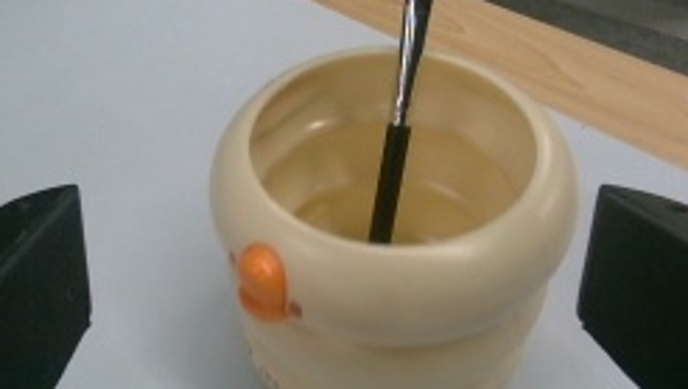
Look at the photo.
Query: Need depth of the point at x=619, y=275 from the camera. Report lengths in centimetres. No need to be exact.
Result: 9 cm
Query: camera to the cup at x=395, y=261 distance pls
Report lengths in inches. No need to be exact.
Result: 6 in
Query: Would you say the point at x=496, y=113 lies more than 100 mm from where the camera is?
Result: Yes
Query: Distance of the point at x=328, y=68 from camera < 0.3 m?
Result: Yes
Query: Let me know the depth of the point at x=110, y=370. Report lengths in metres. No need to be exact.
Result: 0.23 m
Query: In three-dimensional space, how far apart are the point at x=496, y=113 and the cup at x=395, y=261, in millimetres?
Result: 67 mm
